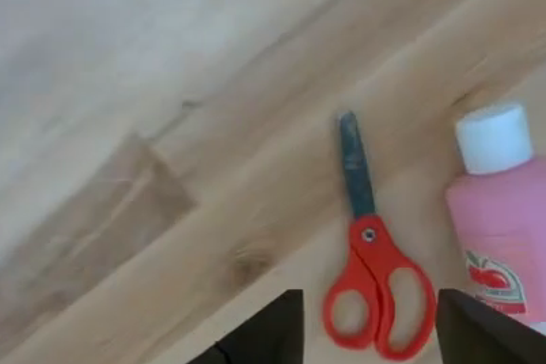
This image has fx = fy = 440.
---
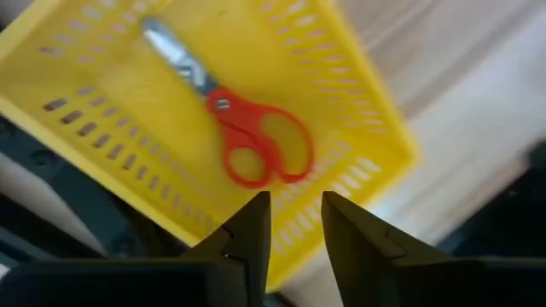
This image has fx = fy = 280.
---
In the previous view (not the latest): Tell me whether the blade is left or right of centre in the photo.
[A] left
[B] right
B
